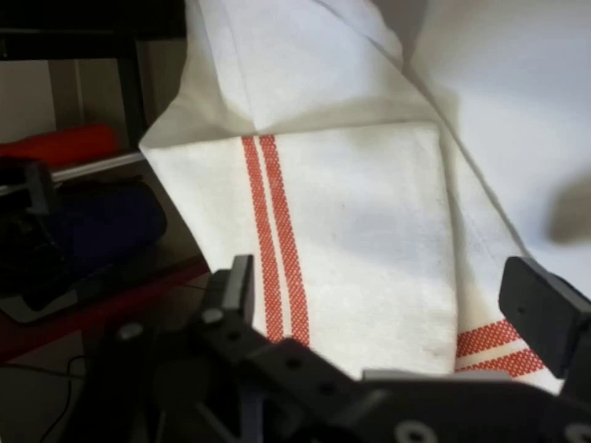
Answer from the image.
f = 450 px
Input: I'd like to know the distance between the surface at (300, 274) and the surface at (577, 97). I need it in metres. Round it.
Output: 0.14 m
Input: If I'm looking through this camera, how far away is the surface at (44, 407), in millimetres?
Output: 2021 mm
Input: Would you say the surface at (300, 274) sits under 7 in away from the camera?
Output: nope
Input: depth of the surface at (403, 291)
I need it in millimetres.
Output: 203 mm
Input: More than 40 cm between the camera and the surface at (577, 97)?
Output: nope
